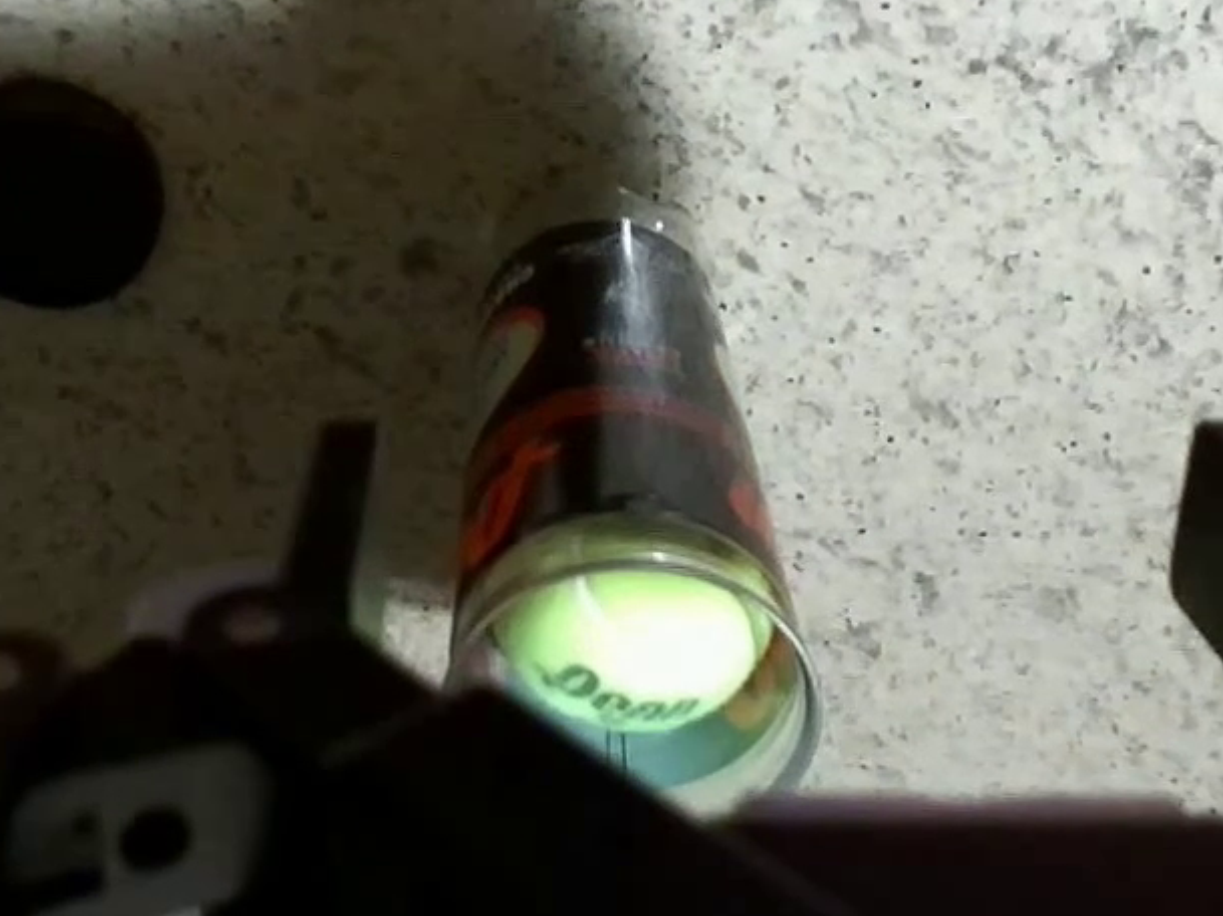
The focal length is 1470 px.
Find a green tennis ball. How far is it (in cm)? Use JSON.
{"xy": [635, 641], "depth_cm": 30.6}
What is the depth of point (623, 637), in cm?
30.6
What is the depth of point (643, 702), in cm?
31.0
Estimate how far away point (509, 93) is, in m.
0.47
